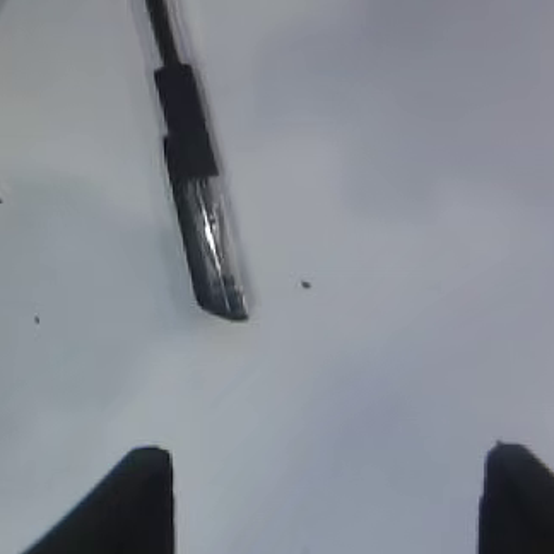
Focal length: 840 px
What three-part shift, in the hand's frame, reaches the pen at (183, 127) (cm)?
Left 3.6 cm, then up 3.3 cm, then forward 11.8 cm.
